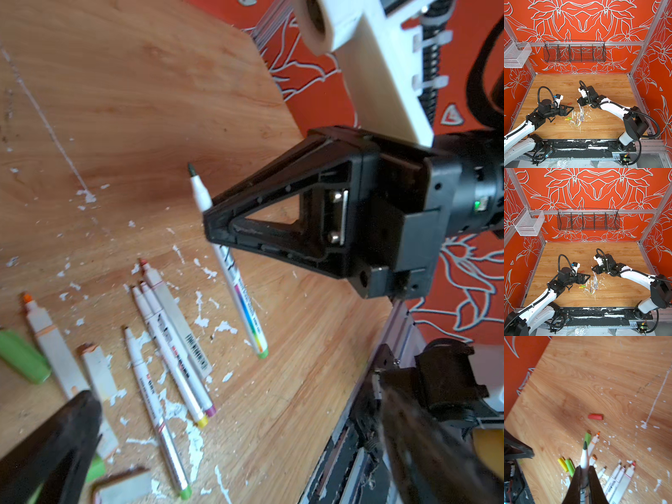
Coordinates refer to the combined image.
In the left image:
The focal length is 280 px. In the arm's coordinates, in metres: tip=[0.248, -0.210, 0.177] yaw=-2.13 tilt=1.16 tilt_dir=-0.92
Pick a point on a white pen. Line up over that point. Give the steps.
White pen: at (237, 289)
Going straight down, the gripper lands at: (88, 422)
Offset right in the picture ~ 0.036 m
Offset up in the picture ~ 0.064 m
Picture right, in the arm's axes = (cos(yaw), sin(yaw)) = (cos(-2.13), sin(-2.13)) = (-0.531, -0.848)
Picture up, in the arm's axes = (-sin(yaw), cos(yaw)) = (0.848, -0.531)
Move = offset right * picture right + offset up * picture up = 0.036 * (-0.531, -0.848) + 0.064 * (0.848, -0.531) = (0.035, -0.065) m
Goal = tip + move = (0.248, -0.210) + (0.035, -0.065) = (0.283, -0.275) m
Length of the move = sqrt(0.035**2 + (-0.065)**2) = 0.074 m
Lined up before moving (within 0.02 m)? 0.074 >= 0.02, so no
